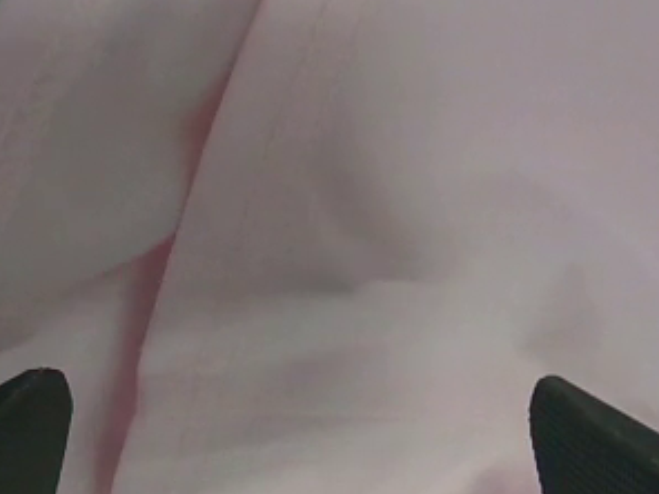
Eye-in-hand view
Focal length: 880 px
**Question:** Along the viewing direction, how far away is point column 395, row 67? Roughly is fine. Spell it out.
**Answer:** Six inches.

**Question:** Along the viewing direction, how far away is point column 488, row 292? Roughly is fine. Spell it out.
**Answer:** Eight inches.

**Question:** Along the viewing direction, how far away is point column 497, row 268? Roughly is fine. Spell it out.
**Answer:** Eight inches.

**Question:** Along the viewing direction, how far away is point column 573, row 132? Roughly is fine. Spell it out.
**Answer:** Seven inches.

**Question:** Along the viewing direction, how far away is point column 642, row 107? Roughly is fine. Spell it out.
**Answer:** Seven inches.

